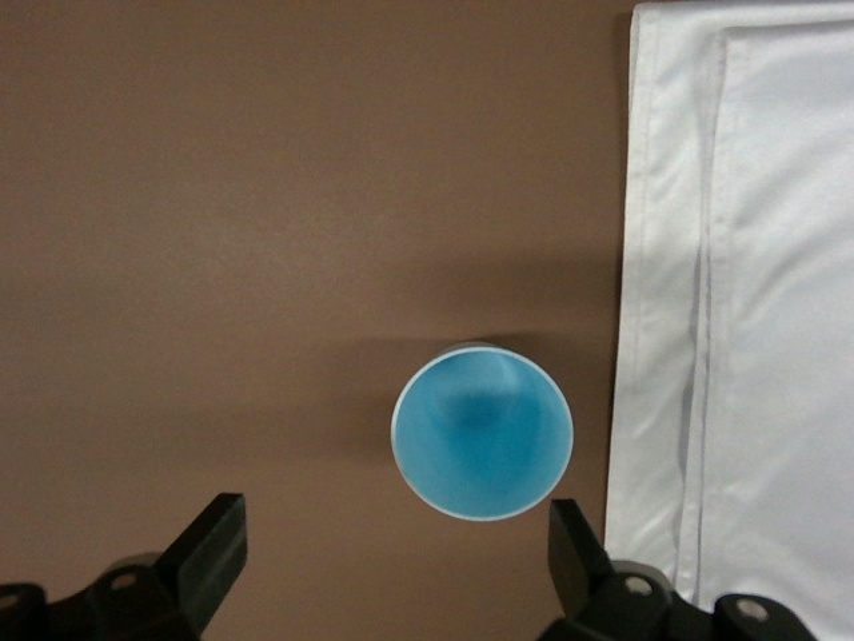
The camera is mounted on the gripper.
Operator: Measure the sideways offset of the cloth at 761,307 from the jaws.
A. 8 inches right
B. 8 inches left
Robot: A.
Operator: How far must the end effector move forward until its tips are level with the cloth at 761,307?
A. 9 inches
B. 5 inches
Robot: B.
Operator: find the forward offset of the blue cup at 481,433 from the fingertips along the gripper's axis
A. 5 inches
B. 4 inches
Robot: A.
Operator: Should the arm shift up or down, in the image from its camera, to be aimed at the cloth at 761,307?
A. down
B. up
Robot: B.
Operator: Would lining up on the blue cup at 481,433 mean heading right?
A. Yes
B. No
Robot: A.
